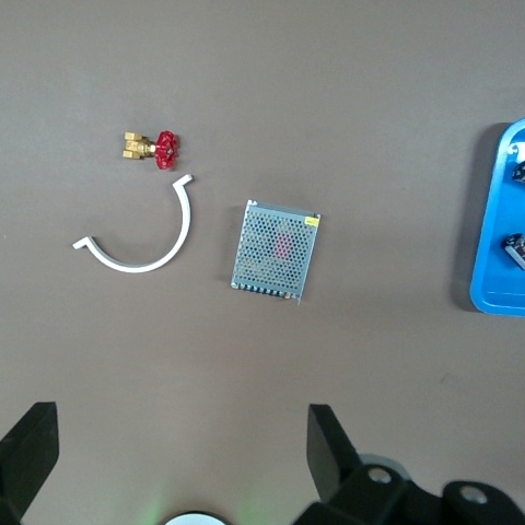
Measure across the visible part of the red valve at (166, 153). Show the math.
Real size ≈ 4.8 cm
Opposite edges: (166, 130), (166, 167)
Size in the image = 167 - 130 = 37 px
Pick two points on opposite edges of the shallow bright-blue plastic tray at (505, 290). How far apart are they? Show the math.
Real size ≈ 25.5 cm
Opposite edges: (512, 125), (512, 314)
Size in the image = 314 - 125 = 189 px
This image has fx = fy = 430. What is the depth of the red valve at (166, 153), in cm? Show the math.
Distance = focal length × real size / size in the image = 430 × 4.8 / 37 = 55.8 cm
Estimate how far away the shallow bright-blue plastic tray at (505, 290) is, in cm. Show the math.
Distance = focal length × real size / size in the image = 430 × 25.5 / 189 = 58.0 cm
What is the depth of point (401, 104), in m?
0.571
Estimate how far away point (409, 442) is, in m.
0.666
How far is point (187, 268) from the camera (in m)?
0.637
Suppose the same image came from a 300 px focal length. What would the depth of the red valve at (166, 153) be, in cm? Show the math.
Distance = focal length × real size / size in the image = 300 × 4.8 / 37 = 38.9 cm
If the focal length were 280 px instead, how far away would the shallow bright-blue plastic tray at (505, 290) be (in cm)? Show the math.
Distance = focal length × real size / size in the image = 280 × 25.5 / 189 = 37.8 cm
